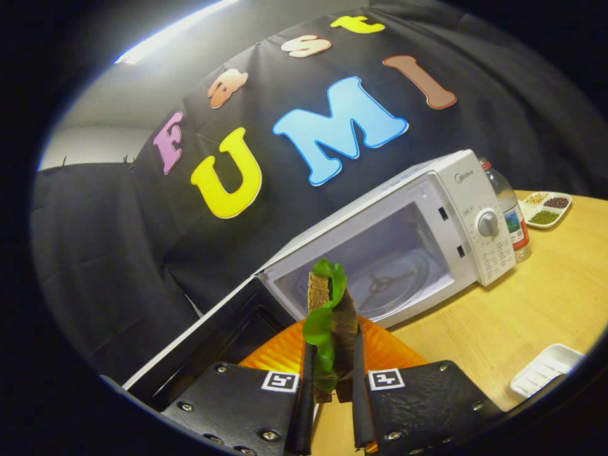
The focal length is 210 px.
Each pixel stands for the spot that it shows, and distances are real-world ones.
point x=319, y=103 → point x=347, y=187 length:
33.4 centimetres
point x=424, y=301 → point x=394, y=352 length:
27.7 centimetres
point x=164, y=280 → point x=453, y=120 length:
135.4 centimetres
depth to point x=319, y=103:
54.8 centimetres
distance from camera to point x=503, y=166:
41.4 centimetres
